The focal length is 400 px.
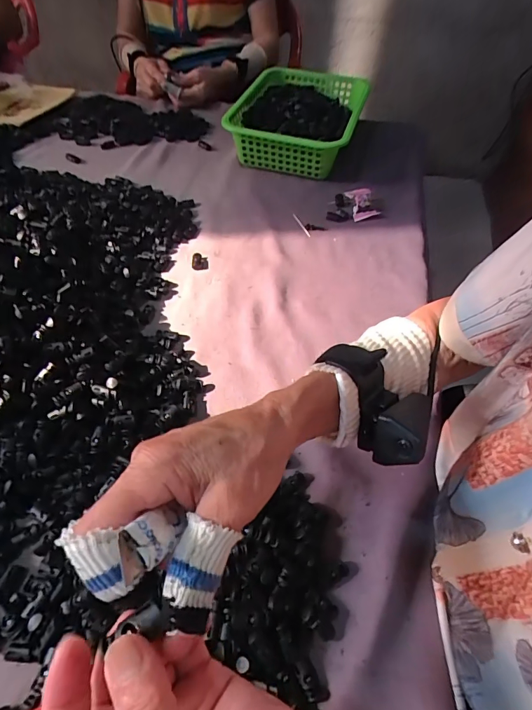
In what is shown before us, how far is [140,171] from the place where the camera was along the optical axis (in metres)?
0.734

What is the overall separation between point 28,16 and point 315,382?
1.539 metres

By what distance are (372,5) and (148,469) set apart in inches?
70.60

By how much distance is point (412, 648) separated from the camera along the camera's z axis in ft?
1.022

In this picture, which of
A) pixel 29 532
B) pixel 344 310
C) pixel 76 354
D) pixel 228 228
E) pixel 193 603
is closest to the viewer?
pixel 193 603

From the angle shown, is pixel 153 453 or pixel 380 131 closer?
pixel 153 453

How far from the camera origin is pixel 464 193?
65.95 inches

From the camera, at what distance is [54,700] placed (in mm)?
155

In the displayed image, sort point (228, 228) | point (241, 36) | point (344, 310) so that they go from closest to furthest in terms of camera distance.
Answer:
point (344, 310) → point (228, 228) → point (241, 36)

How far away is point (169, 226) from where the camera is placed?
1.958ft

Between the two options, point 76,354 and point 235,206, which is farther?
point 235,206

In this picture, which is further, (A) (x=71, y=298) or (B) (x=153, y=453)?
(A) (x=71, y=298)

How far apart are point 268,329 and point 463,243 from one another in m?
1.615

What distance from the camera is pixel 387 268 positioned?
583 mm

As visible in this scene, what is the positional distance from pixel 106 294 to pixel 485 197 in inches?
72.00

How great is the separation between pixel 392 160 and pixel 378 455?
0.839 meters

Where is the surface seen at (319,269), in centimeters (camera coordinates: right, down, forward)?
(7.7, -12.3, 57.2)

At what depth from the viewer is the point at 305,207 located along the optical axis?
66.9cm

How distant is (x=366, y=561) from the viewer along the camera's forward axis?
1.129 ft

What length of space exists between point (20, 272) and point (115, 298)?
0.100 m

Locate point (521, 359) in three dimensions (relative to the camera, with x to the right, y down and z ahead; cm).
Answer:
(17.7, 0.3, 27.5)

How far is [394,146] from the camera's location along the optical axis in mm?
897

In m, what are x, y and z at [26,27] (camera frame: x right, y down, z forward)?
(-0.680, -0.931, 1.140)
